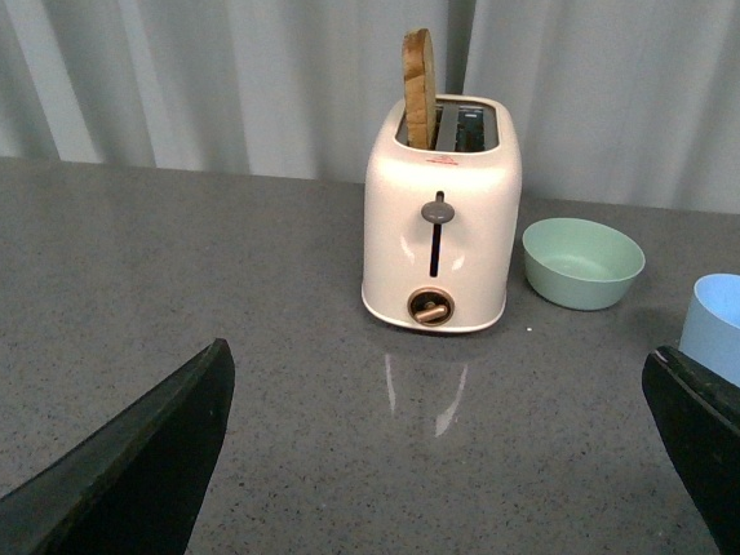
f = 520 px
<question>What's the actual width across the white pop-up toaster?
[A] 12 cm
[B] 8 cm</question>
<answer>[A] 12 cm</answer>
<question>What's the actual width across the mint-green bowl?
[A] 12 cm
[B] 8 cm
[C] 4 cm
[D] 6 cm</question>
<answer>[A] 12 cm</answer>
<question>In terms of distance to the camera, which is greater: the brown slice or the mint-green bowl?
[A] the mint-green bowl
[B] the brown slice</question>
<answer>[A] the mint-green bowl</answer>
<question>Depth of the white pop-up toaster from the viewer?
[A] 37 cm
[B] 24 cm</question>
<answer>[A] 37 cm</answer>
